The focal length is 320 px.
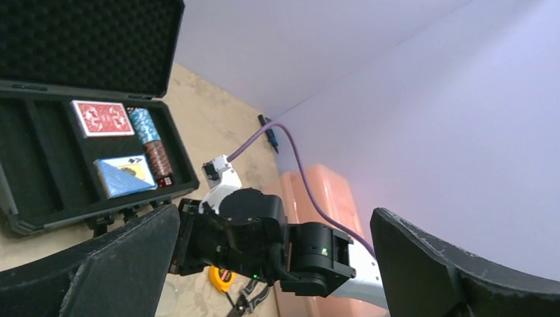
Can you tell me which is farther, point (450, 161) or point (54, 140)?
point (450, 161)

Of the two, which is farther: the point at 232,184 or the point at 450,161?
the point at 450,161

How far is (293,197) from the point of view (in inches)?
33.97

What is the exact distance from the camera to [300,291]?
37.6 centimetres

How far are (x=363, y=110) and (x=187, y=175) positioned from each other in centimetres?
61.9

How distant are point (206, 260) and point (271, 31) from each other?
658 mm

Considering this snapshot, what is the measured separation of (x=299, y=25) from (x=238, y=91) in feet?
0.995

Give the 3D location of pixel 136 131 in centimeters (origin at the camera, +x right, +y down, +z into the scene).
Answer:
(-26.8, -5.0, 61.5)

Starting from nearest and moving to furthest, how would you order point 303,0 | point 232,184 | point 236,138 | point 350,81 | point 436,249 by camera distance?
point 436,249 → point 232,184 → point 303,0 → point 236,138 → point 350,81

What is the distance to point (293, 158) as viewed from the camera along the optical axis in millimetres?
1135

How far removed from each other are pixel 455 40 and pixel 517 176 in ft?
1.417

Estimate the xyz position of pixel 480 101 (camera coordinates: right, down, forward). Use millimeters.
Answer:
(544, -156, 853)

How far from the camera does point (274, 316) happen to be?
0.789 metres

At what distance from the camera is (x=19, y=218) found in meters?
0.407

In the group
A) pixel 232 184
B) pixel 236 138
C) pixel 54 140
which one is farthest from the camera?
pixel 236 138

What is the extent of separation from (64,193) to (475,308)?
1.733 feet

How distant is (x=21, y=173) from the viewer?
450 mm

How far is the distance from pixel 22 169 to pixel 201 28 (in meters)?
0.527

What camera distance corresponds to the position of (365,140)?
40.00 inches

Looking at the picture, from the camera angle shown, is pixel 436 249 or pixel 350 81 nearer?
pixel 436 249

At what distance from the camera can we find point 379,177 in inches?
37.76

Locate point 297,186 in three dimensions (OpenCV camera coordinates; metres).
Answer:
(0.048, 0.075, 0.867)

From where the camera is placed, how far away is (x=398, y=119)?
3.184ft
